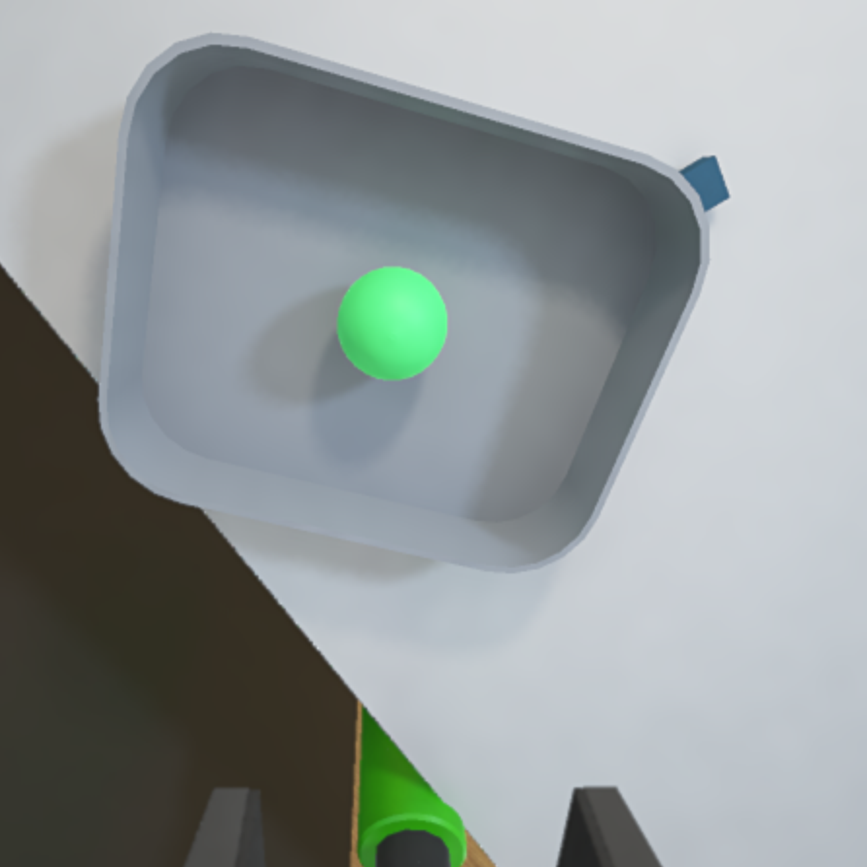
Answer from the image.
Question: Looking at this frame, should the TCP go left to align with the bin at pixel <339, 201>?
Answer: Yes

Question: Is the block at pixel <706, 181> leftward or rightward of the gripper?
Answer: That's right.

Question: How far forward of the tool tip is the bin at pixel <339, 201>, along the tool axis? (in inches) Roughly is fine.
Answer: Looks like 12 inches.

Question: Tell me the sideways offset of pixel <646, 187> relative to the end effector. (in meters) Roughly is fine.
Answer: Just about 0.13 meters to the right.

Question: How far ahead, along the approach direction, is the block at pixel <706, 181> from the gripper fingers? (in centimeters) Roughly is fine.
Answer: Estimated 28 centimeters.

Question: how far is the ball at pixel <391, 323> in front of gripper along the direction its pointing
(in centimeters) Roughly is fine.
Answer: Approx. 24 centimeters.

